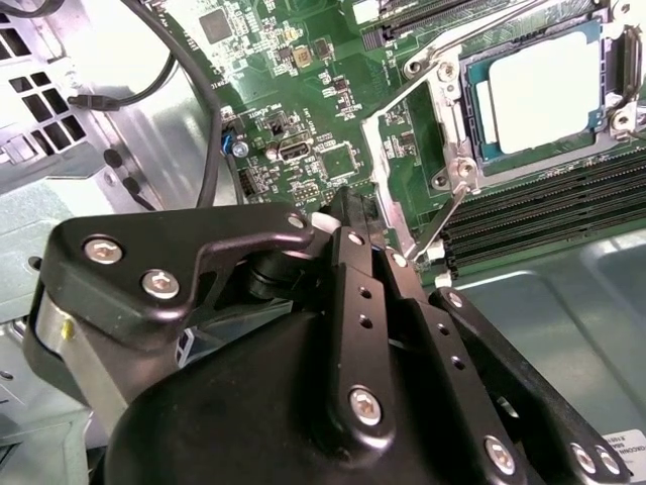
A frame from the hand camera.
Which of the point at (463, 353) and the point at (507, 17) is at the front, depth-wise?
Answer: The point at (463, 353).
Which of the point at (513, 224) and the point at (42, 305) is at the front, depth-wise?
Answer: The point at (42, 305).
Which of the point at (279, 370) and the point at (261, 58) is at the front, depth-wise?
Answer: The point at (279, 370).
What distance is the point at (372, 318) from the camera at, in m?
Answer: 0.090 m.
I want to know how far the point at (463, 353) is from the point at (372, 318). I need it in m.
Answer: 0.023 m.
